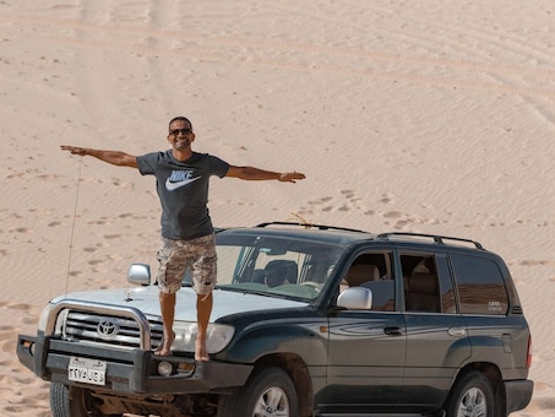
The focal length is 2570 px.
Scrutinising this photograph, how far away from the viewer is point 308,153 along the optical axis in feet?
147

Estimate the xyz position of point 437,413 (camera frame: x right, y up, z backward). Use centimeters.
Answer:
(120, -153, -1924)

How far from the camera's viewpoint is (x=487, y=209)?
40.9 m

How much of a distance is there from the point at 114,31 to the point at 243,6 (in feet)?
20.2

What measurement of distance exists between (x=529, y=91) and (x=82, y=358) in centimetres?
3736

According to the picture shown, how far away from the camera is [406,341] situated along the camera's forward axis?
18.5 metres

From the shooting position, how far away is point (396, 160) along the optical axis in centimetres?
4484

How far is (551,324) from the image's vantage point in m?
31.7

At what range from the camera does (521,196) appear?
42253 millimetres

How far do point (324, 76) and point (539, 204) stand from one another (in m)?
12.2

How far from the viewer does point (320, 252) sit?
18.2 metres

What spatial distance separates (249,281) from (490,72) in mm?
37084

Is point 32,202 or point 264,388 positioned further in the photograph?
point 32,202

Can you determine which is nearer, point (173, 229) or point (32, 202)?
point (173, 229)

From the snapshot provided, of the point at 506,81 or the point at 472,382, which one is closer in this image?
the point at 472,382

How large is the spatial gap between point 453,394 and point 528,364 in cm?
171

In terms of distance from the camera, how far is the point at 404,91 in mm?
52017

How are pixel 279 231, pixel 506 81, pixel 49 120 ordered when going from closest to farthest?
1. pixel 279 231
2. pixel 49 120
3. pixel 506 81

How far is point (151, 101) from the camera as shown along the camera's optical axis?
1925 inches

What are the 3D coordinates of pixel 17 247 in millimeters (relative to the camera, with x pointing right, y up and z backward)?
(-3445, -512, -34076)

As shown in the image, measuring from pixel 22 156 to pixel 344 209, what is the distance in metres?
5.72

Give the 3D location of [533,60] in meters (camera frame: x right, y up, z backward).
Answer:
(5.70, 3.29, -57.32)

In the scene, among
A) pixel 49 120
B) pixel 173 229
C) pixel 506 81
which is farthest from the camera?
pixel 506 81
